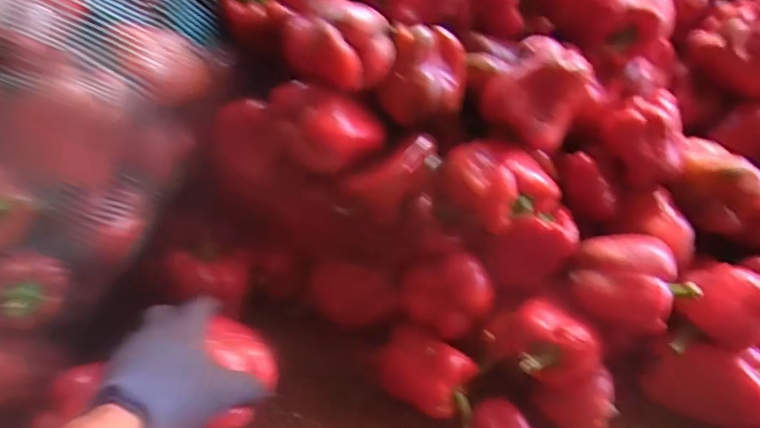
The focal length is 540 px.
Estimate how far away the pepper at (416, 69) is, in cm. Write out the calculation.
Edge pixels: (419, 25), (419, 123)
Physical size ≈ 10.0 cm
Apparent size = 123 - 25 = 98 px
Distance from the camera = focal length · physical size / apparent size = 540 · 10.0 / 98 = 55.1 cm
